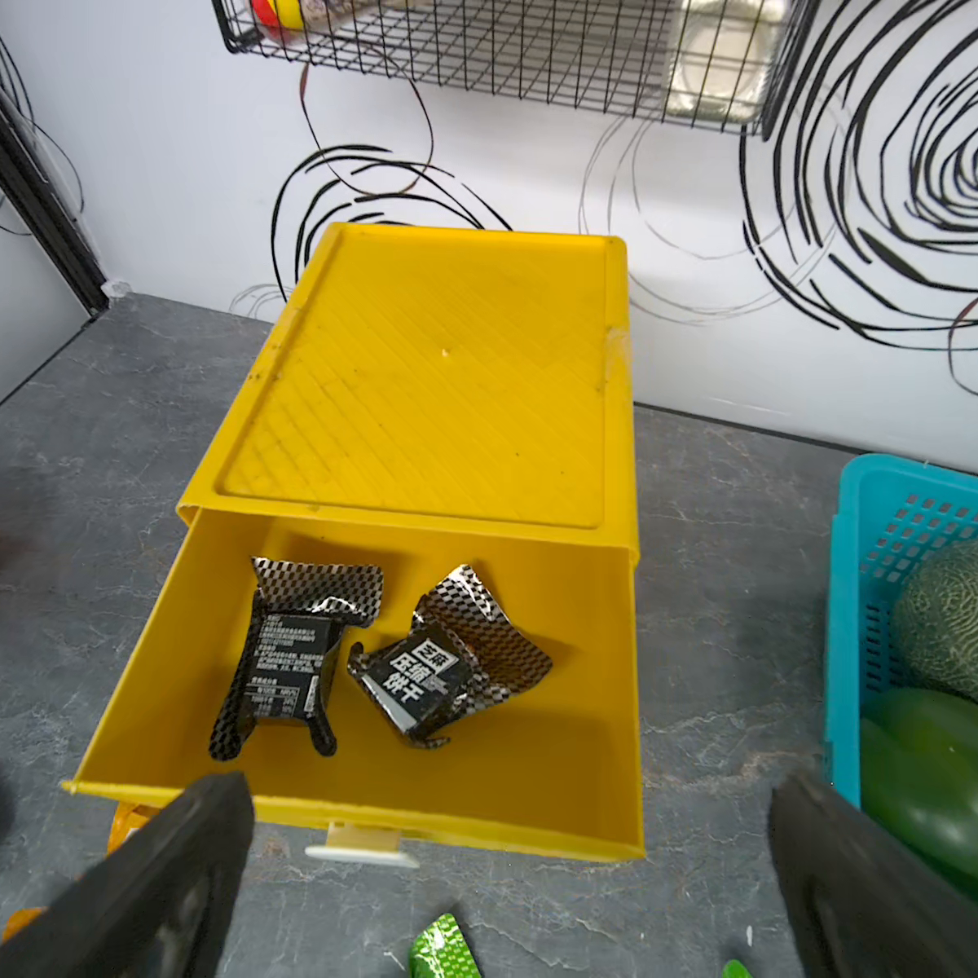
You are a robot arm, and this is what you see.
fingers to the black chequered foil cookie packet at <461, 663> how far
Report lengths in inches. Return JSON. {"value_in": 5.6}
